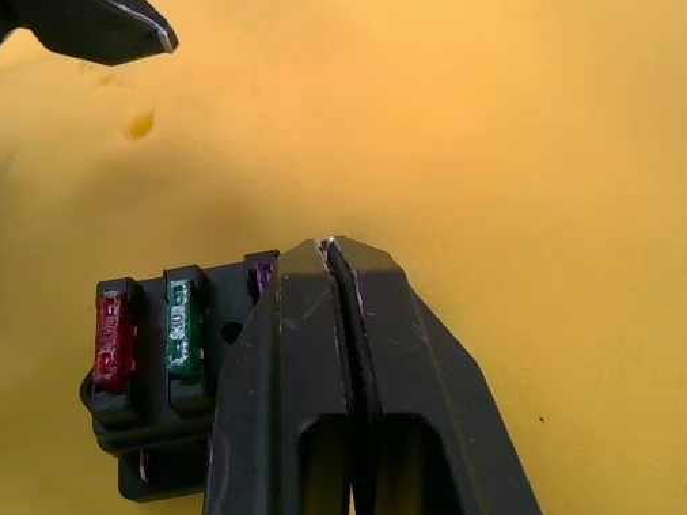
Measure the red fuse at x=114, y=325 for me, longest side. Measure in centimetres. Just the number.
2.3
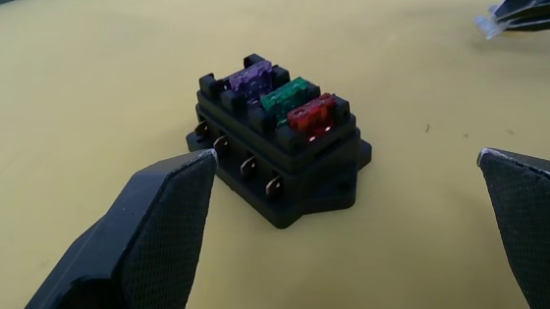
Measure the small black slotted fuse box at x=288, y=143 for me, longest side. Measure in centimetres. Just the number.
7.5
